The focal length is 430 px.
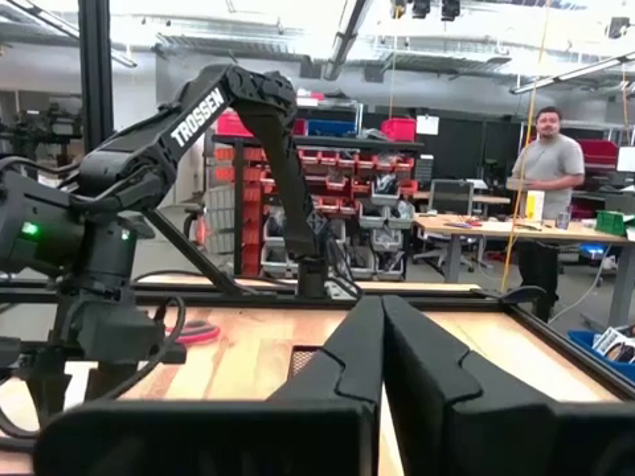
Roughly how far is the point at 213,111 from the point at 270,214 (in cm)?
213.6

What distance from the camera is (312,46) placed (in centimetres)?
487.6

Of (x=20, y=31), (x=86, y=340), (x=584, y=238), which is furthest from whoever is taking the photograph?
(x=20, y=31)

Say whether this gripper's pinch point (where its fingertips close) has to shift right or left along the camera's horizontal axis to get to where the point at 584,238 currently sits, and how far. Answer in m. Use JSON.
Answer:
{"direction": "right", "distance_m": 1.522}

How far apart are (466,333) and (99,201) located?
1.820 feet

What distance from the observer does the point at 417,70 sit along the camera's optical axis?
493.0 centimetres

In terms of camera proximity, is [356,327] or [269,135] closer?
[356,327]

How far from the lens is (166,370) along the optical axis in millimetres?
529

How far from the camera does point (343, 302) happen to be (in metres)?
0.764

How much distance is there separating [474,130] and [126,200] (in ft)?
16.256

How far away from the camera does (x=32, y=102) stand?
4772mm

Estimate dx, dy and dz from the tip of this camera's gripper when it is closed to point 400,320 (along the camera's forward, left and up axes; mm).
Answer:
(-22, -2, 2)

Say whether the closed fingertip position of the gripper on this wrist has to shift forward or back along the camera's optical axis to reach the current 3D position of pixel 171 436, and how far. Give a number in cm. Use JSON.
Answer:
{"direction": "back", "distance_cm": 7.3}

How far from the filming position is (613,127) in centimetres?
484.8

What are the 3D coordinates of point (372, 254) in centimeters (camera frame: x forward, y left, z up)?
(253.6, -32.9, -9.8)

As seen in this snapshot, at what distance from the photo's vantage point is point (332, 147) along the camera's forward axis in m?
2.520

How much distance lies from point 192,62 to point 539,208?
13.478 ft

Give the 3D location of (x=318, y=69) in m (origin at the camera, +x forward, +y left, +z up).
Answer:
(5.007, -0.012, 1.975)

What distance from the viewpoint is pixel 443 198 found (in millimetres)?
3329

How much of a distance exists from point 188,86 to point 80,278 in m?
0.256

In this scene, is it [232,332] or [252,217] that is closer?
[232,332]

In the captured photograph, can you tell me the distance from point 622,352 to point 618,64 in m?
4.061

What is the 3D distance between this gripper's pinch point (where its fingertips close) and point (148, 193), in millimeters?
352

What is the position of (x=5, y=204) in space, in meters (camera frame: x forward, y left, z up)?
(0.326, 0.232, 0.025)

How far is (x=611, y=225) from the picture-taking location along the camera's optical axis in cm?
257.5

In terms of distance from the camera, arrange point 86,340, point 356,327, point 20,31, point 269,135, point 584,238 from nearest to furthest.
point 356,327
point 86,340
point 269,135
point 584,238
point 20,31

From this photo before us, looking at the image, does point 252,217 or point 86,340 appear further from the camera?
point 252,217
